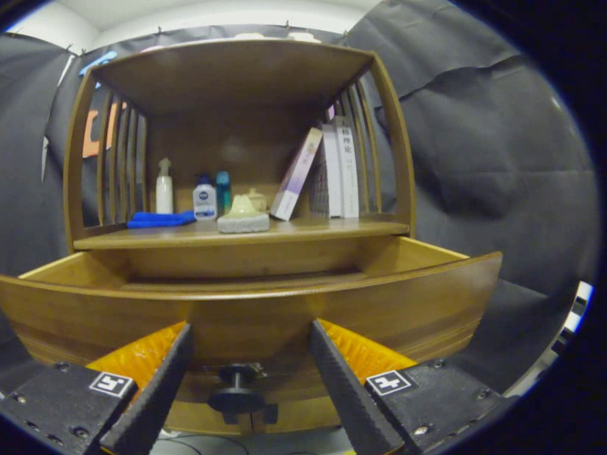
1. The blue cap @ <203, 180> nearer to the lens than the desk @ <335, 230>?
No.
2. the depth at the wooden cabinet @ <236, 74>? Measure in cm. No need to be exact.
39
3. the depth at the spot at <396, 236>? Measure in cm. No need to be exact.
36
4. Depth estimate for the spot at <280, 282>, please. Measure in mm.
435
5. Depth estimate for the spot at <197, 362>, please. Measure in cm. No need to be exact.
13
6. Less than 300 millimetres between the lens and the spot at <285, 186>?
No.
